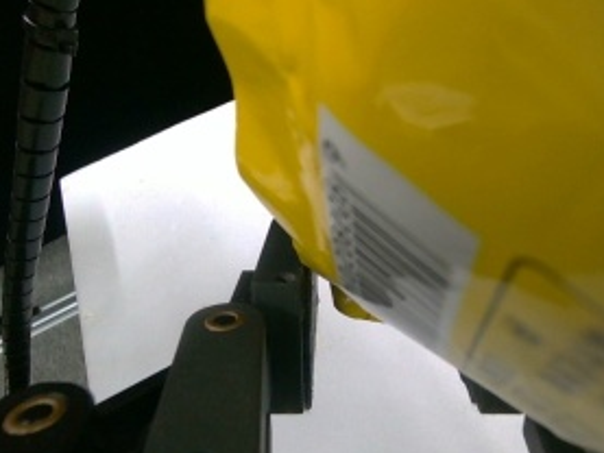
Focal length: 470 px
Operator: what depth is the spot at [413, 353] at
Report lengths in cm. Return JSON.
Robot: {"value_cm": 20.7}
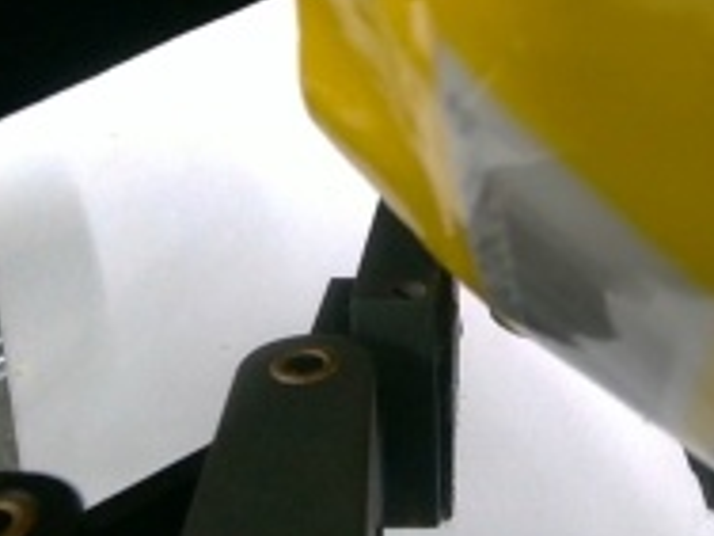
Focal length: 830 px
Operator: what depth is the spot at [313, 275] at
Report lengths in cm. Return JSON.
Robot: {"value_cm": 28.2}
